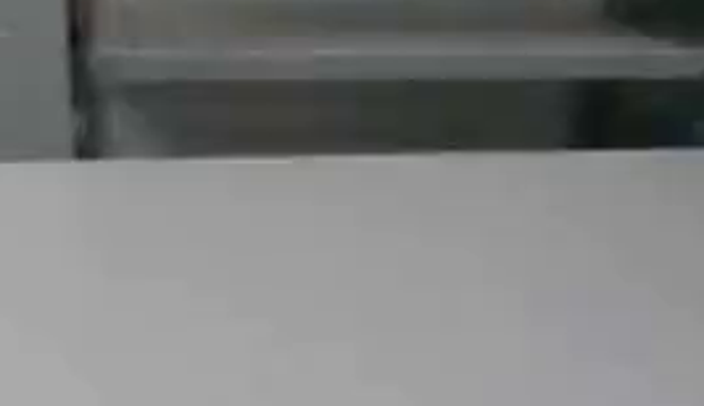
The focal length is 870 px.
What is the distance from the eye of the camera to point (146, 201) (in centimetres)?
52.4

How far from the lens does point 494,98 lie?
1710 millimetres

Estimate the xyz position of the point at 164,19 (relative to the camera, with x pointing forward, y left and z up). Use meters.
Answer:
(1.376, 0.295, 0.285)

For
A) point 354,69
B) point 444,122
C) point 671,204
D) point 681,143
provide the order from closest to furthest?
point 671,204 → point 354,69 → point 681,143 → point 444,122

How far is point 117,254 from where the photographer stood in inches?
17.80

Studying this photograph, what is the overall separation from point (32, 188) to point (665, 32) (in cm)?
125.5

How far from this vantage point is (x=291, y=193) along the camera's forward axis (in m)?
0.558

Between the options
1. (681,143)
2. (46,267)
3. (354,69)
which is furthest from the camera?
(681,143)

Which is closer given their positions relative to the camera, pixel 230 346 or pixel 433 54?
pixel 230 346

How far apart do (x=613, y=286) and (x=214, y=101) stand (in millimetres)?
1181

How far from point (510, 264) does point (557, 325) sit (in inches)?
2.56

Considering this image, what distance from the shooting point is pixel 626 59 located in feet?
4.534

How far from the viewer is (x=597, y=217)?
56.2 cm

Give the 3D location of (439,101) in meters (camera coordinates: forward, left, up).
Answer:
(1.682, -0.148, 0.179)

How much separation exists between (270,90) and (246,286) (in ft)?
3.890

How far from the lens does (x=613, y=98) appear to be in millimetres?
1685

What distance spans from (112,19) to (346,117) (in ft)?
1.565

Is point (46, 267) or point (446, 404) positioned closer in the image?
point (446, 404)

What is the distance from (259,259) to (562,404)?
17.4 centimetres

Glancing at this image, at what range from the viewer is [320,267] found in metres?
0.462

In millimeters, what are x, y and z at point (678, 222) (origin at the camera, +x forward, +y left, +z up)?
(568, -192, -15)

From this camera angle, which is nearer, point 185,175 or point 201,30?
point 185,175

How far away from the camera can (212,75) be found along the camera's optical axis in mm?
1211
